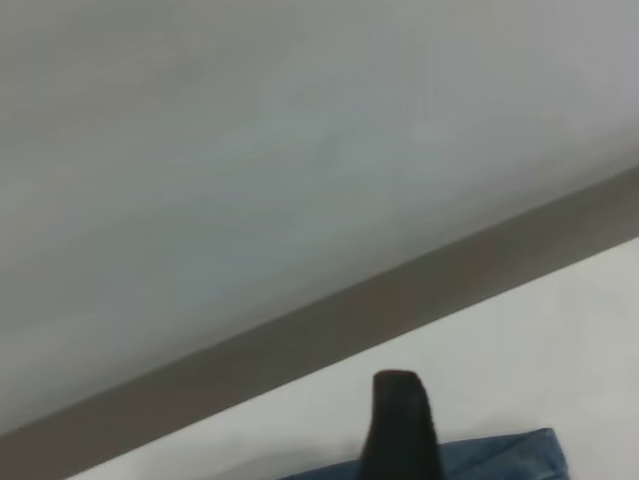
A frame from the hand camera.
**Question:** Between the point at 588,9 and the point at 144,278, what's closest to the camera? Tell me briefly.
**Answer:** the point at 144,278

**Question:** Between the point at 1,200 and the point at 562,84, what's closest to the camera? Tell me briefly.
**Answer:** the point at 1,200

**Question:** What depth would a depth sensor at the camera report for the point at 412,112? Tell me briefly.
**Answer:** I'd estimate 52.9 centimetres.

**Question:** Is the gap between the camera and the point at 343,5 smaller than 30 centimetres? Return a boolean.
**Answer:** false

**Question:** Depth to the point at 62,277, please. Tell me briefly.
**Answer:** Close to 46.1 centimetres.

